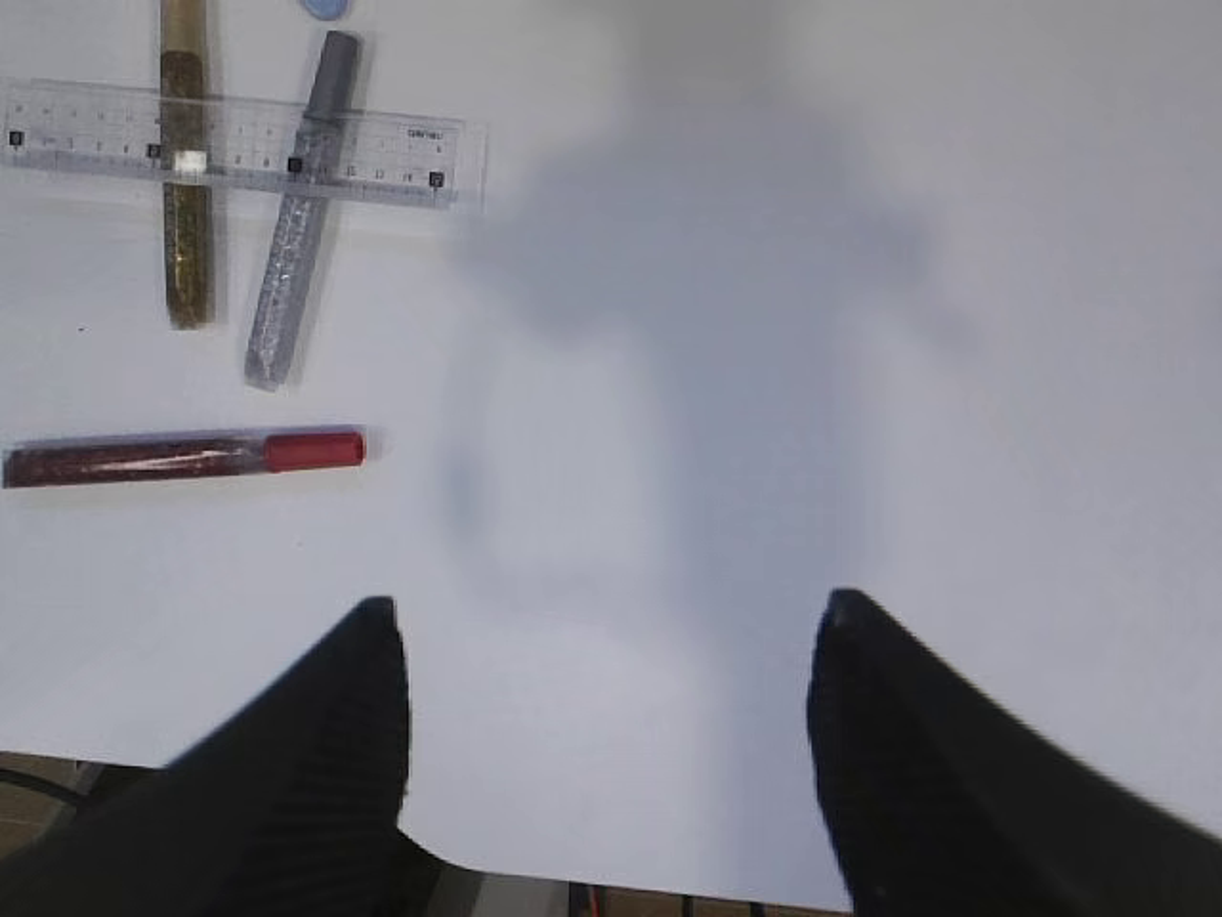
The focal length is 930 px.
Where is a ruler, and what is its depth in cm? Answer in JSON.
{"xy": [409, 161], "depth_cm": 34.4}
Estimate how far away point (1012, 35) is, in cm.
34.4
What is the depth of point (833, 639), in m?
0.109
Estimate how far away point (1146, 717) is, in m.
0.351
